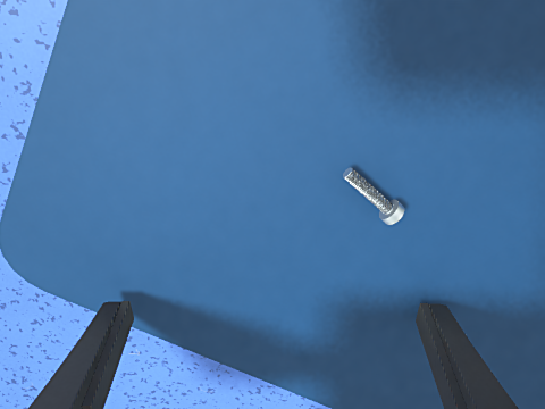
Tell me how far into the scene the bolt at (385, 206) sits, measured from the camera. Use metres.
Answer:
Maybe 0.104 m.
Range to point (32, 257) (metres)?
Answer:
Depth: 0.123 m.
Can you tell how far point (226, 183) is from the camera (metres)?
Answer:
About 0.107 m from the camera.
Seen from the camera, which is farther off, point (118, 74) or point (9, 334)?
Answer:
Point (9, 334) is further away.
